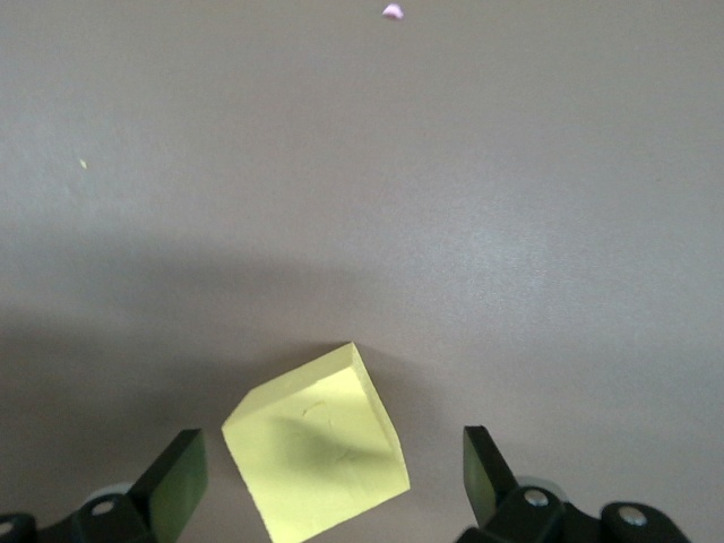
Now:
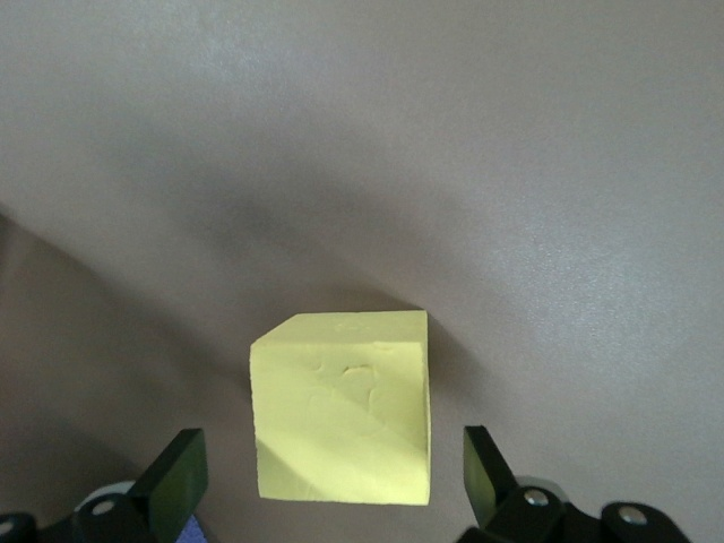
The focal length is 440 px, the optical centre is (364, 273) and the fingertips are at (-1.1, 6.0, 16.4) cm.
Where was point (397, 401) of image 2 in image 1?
[354, 419]
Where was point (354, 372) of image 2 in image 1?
[312, 412]
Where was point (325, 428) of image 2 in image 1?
[307, 466]
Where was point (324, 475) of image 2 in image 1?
[322, 505]
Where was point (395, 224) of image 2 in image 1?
[300, 285]
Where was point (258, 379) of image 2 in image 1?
[238, 453]
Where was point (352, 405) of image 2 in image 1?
[320, 438]
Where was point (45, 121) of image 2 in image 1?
out of view
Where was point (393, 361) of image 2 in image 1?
[337, 390]
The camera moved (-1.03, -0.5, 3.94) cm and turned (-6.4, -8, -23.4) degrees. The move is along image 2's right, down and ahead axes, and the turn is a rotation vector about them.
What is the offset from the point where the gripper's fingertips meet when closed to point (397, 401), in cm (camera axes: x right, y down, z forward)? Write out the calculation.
Match in image 1: (354, 419)
Lens distortion: small
With the camera's turn undone = (354, 419) rotated by (6.4, 8, 23.4) degrees = (368, 364)
Disparity in y = 364 - 401 = -37 px
Pixels from centre = 364 - 273 = 91 px
Depth = (focal length * move down - pixels from centre * move ahead) / disparity = (440 * (-0.5) - 91 * 3.94) / (-37) = (-220 - 358.54) / (-37) = -578.54 / (-37) = 15.6 cm
Right of the camera = (x - centre x) * depth / focal length = (397 - 364) * 15.6 / 440 = 1.2 cm
Down from the camera = (y - centre y) * depth / focal length = (401 - 273) * 15.6 / 440 = 4.5 cm
From the fingertips = (right, down, depth) - fingertips = (1.2, 4.5, 15.6) - (-1.1, 6.0, 16.4) = (2.3, -1.5, -0.8) cm
Would closing now pinch that exact spot? maybe
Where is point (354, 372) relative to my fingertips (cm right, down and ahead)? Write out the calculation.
Match in image 1: (312, 412)
Lens distortion: small
With the camera's turn undone = (312, 412) rotated by (6.4, 8, 23.4) degrees = (333, 341)
Disparity in y = 341 - 372 = -31 px
Pixels from centre = 341 - 273 = 68 px
Depth = (focal length * move down - pixels from centre * move ahead) / disparity = (440 * (-0.5) - 68 * 3.94) / (-31) = (-220 - 267.92) / (-31) = -487.92 / (-31) = 15.7 cm
Right of the camera = (x - centre x) * depth / focal length = (354 - 364) * 15.7 / 440 = -0.4 cm
Down from the camera = (y - centre y) * depth / focal length = (372 - 273) * 15.7 / 440 = 3.5 cm
From the fingertips = (right, down, depth) - fingertips = (-0.4, 3.5, 15.7) - (-1.1, 6.0, 16.4) = (0.7, -2.5, -0.7) cm
Would closing now pinch that exact spot? no
